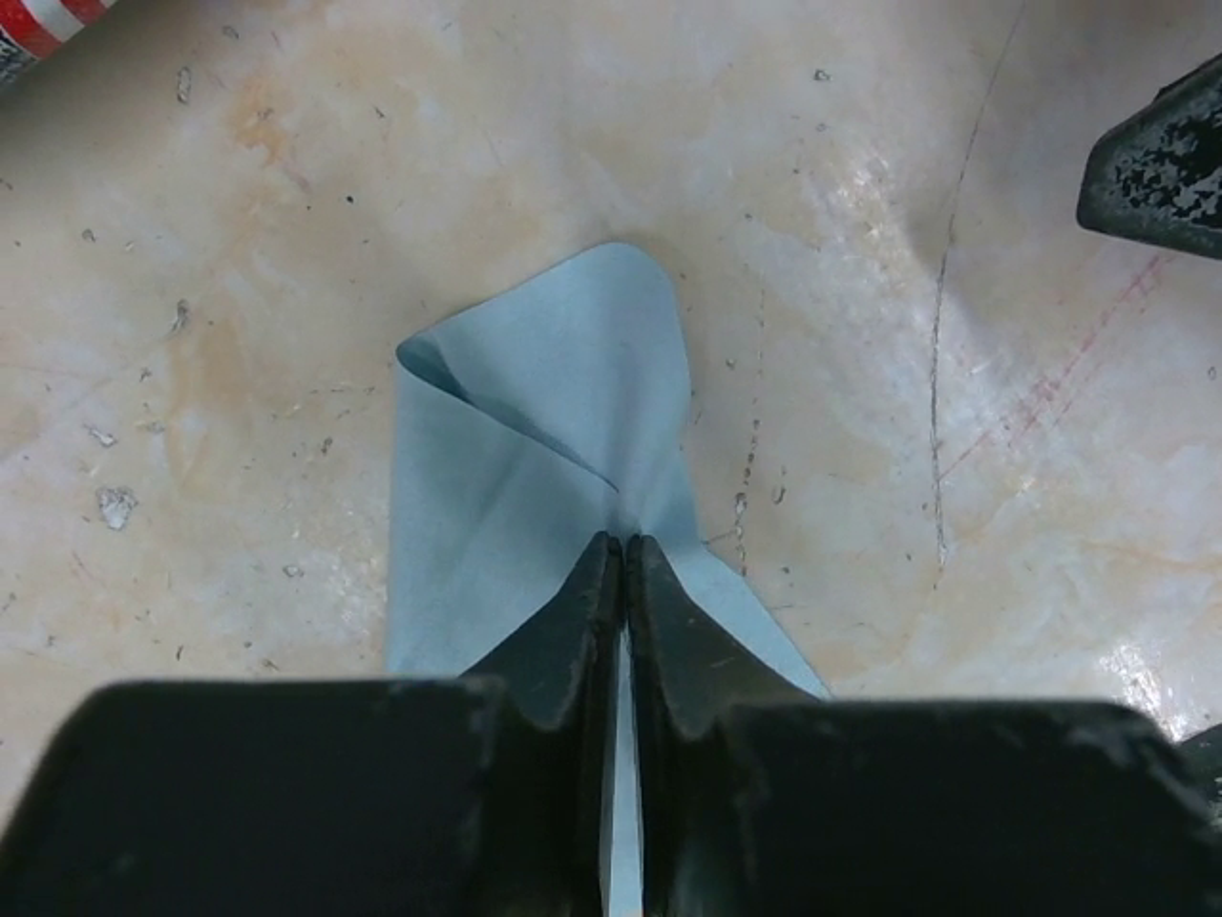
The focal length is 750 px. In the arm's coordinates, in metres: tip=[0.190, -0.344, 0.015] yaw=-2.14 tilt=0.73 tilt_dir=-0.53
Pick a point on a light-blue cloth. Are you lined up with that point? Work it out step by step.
Light-blue cloth: pixel (541, 419)
Going straight down, the gripper lands at: (626, 551)
Error right in the image ≈ -0.016 m
Error up in the image ≈ 0.027 m
Image right, in the arm's axes = (cos(yaw), sin(yaw)) = (cos(-2.14), sin(-2.14)) = (-0.539, -0.842)
Image up, in the arm's axes = (-sin(yaw), cos(yaw)) = (0.842, -0.539)
Move = error right * image right + error up * image up = -0.016 * (-0.539, -0.842) + 0.027 * (0.842, -0.539) = (0.031, -0.001) m
Target = tip + move = (0.190, -0.344) + (0.031, -0.001) = (0.221, -0.345) m
Length of the move = sqrt(0.031^2 + (-0.001)^2) = 0.031 m
Lined up (within 0.02 m)? 0.031 >= 0.02, so no
